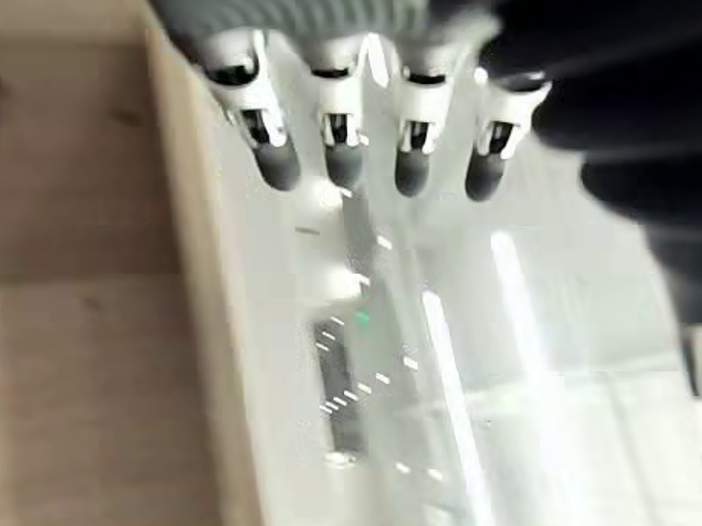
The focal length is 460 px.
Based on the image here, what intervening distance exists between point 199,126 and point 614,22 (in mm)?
191

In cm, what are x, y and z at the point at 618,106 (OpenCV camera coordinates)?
(2.7, -1.6, 4.6)

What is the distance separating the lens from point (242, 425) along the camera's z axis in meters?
0.195

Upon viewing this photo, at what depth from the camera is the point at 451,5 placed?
1.83 inches

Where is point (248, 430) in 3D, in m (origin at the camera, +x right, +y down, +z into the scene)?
(-0.043, 0.071, 0.195)

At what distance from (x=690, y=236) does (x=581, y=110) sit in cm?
2.0

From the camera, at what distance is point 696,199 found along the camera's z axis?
1.85 inches

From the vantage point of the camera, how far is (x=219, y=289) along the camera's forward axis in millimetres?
201

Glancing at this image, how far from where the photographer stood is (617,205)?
5.4cm

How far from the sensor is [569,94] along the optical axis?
0.158 ft

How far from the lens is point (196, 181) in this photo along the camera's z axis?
20.5 cm

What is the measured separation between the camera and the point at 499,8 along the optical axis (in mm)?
44

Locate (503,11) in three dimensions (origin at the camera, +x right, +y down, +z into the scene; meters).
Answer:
(0.015, -0.023, 0.045)

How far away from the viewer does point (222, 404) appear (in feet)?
0.665
